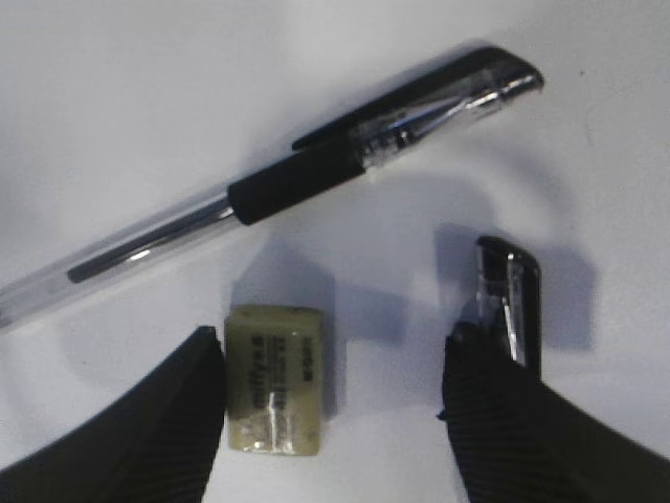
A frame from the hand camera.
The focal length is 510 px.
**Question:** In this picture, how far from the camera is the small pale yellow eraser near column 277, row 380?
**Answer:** 4.6in or so.

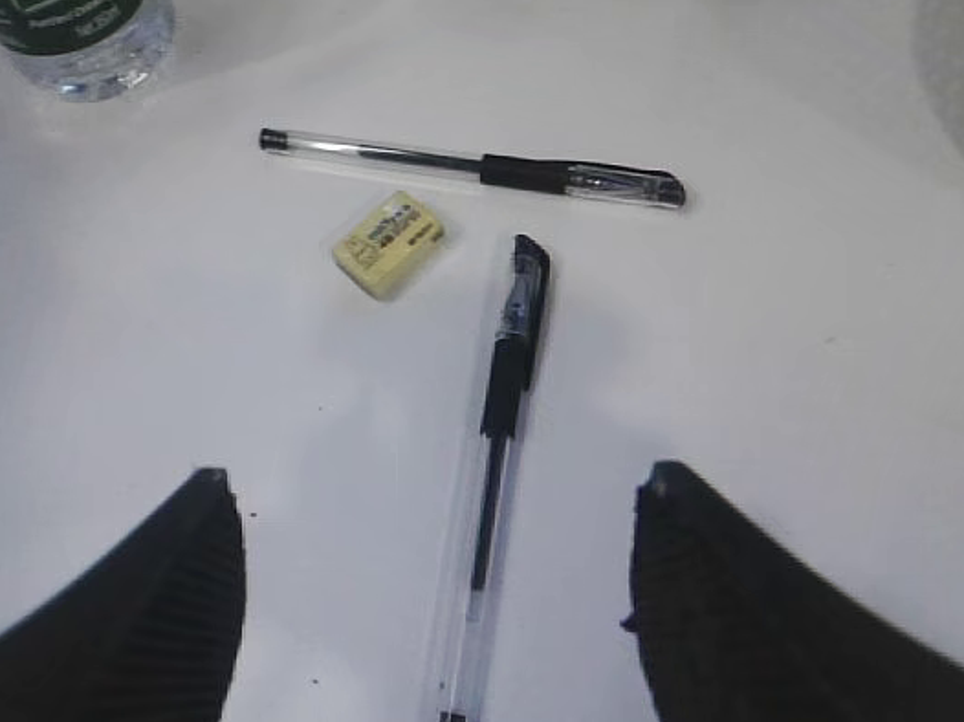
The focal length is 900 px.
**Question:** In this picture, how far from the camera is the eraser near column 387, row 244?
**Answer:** 11.5in or so.

